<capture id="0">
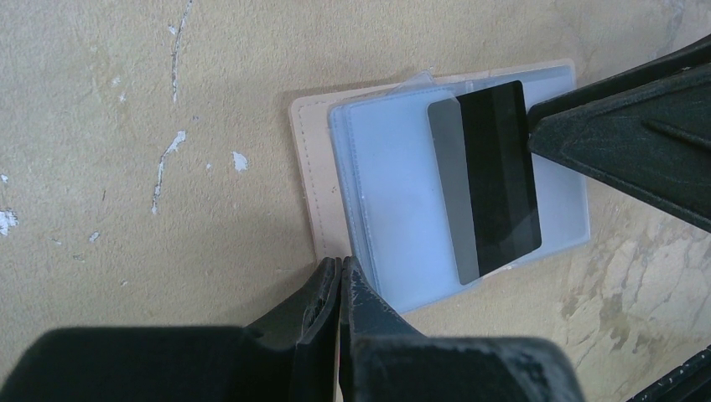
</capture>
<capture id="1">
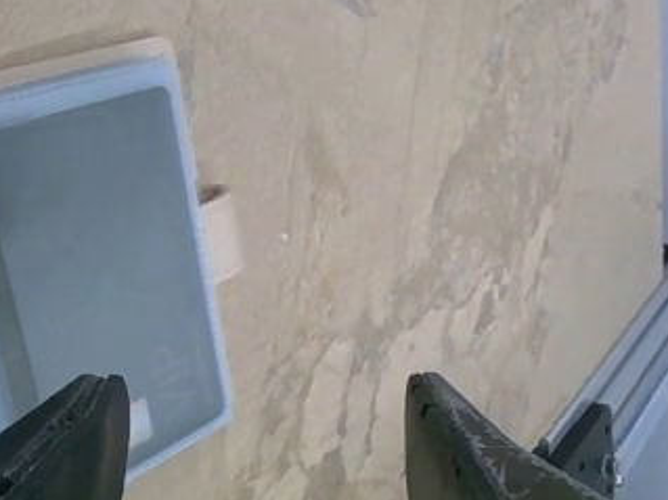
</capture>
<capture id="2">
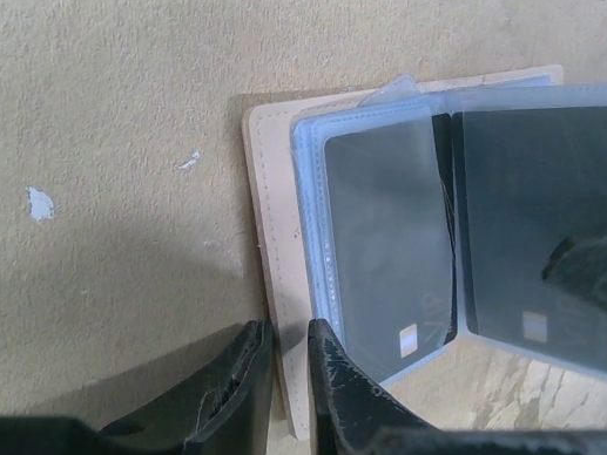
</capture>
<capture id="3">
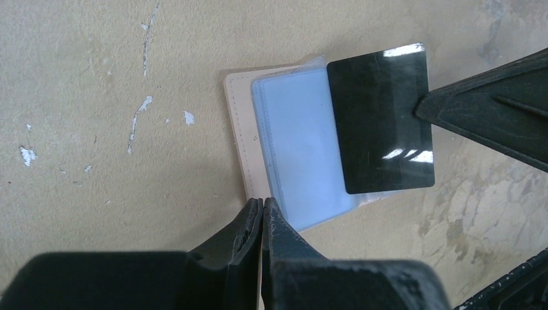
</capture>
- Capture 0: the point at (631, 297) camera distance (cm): 25.3
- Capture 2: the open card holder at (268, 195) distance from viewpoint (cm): 14.0
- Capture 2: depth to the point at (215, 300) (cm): 14.2
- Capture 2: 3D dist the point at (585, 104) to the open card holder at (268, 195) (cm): 8.7
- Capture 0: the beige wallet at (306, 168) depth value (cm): 14.3
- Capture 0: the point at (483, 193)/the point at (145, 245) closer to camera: point at (145, 245)
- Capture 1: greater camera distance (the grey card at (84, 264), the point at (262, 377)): point at (262, 377)
